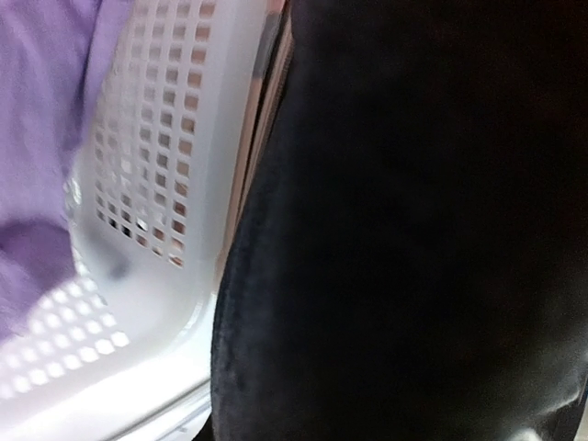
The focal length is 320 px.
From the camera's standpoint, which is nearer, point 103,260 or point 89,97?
point 89,97

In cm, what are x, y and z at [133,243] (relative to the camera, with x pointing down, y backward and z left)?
(1.7, -17.2, 9.1)

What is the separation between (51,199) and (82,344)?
0.266 ft

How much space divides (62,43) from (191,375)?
0.424m

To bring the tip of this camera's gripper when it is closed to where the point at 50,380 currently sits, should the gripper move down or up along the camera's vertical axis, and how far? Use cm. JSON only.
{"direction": "down", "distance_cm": 2.9}

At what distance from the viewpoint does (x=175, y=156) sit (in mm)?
140

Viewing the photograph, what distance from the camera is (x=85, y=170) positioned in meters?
0.167

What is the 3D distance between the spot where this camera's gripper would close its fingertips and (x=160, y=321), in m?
0.098

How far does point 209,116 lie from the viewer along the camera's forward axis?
126 millimetres

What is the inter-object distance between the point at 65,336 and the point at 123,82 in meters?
0.138

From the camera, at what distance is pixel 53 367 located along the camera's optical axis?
115mm

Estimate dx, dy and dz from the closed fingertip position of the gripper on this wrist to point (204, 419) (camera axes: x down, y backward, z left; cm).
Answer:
(30.4, -36.5, 14.3)

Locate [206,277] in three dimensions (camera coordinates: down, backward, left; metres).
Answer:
(0.032, -0.162, 0.043)

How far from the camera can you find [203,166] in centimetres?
13.5

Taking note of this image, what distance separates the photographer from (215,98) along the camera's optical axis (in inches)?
4.80

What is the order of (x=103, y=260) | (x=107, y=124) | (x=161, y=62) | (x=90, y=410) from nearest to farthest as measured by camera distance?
(x=161, y=62)
(x=107, y=124)
(x=103, y=260)
(x=90, y=410)

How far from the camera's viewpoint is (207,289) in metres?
0.166

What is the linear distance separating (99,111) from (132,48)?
1.60 inches

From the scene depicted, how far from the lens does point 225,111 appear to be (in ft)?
0.413

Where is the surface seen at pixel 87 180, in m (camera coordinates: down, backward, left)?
(-0.022, -0.170, 0.125)

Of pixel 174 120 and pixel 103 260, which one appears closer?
pixel 174 120

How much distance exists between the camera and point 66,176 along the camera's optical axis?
0.481 feet

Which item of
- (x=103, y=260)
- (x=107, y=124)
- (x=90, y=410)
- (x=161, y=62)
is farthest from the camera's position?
(x=90, y=410)

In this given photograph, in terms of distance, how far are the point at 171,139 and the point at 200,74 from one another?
0.034 metres

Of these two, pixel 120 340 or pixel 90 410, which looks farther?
pixel 90 410
